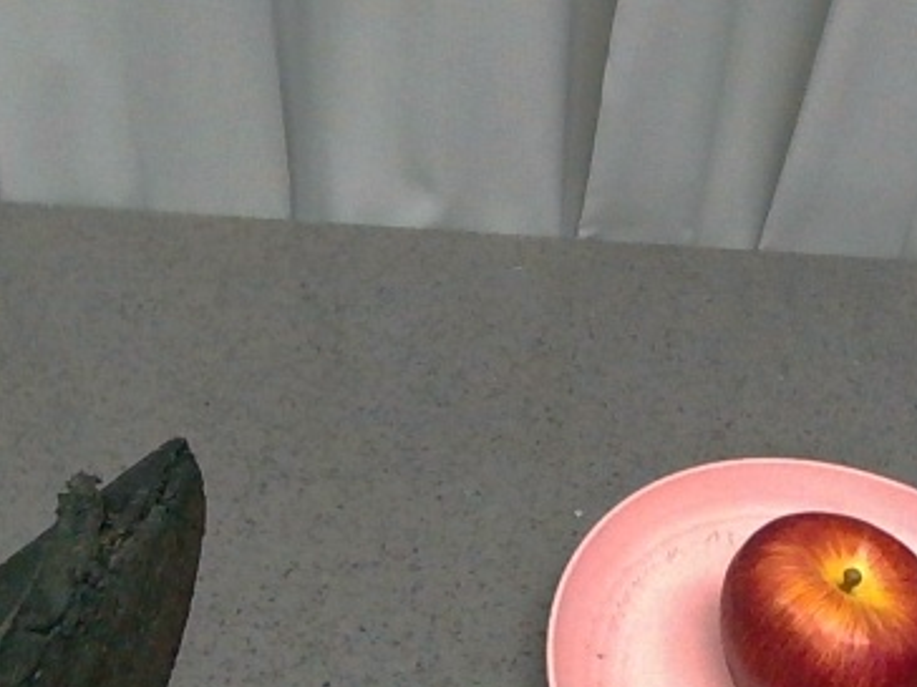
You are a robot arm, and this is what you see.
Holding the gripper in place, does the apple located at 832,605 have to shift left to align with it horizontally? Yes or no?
Yes.

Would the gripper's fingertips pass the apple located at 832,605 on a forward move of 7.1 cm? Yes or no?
No.

